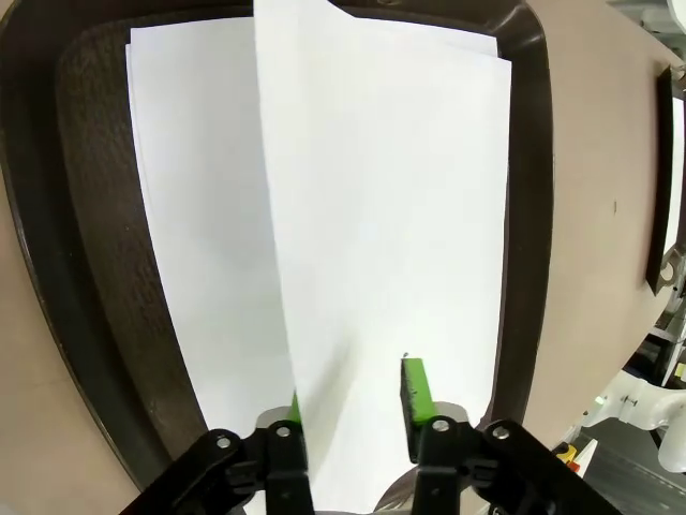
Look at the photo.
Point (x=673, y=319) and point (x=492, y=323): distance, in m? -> Straight line: 2.635 metres.
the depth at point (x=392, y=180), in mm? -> Depth: 184 millimetres.
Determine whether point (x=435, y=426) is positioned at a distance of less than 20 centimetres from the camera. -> Yes
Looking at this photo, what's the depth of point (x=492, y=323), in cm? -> That's 28.2 centimetres.
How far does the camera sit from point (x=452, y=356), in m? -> I'd say 0.264 metres.
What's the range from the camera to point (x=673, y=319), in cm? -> Roughly 191.8 centimetres from the viewpoint.
